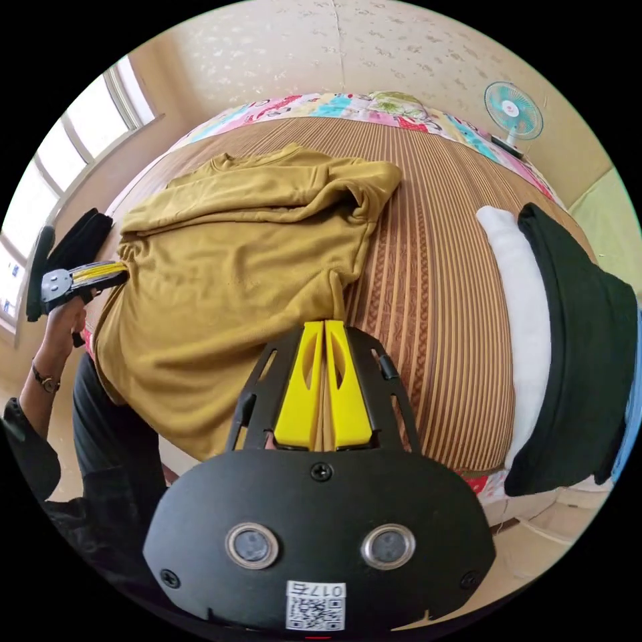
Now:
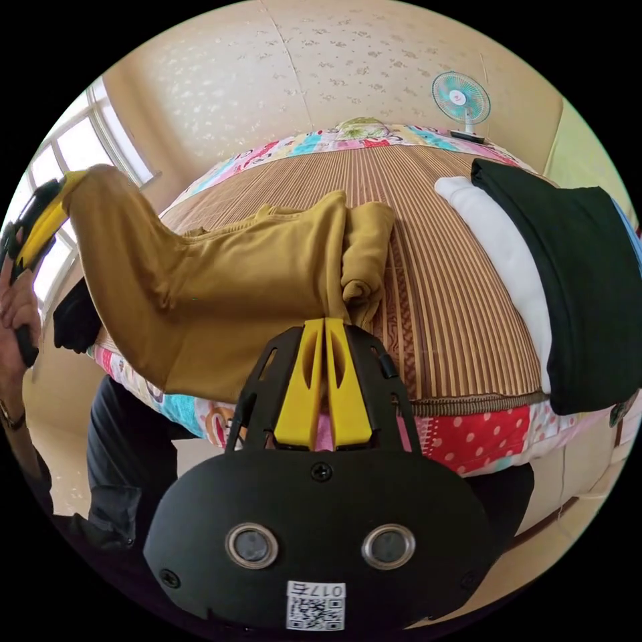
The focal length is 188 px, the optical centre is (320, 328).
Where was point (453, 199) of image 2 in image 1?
[494, 238]
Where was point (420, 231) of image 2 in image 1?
[453, 269]
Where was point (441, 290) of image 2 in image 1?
[456, 355]
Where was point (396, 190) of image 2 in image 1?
[434, 198]
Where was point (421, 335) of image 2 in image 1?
[425, 404]
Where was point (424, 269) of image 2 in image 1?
[447, 324]
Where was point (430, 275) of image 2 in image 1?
[451, 333]
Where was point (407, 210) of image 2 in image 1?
[443, 233]
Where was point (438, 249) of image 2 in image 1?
[466, 299]
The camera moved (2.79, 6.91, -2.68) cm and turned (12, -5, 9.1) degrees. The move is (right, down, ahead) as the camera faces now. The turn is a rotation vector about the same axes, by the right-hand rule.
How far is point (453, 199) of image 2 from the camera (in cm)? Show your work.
In image 1: (494, 238)
Lens distortion: too large to triangulate
Estimated depth ≈ 19.7 cm
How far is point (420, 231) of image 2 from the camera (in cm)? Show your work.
In image 1: (453, 269)
Lens distortion: too large to triangulate
Estimated depth ≈ 20.1 cm
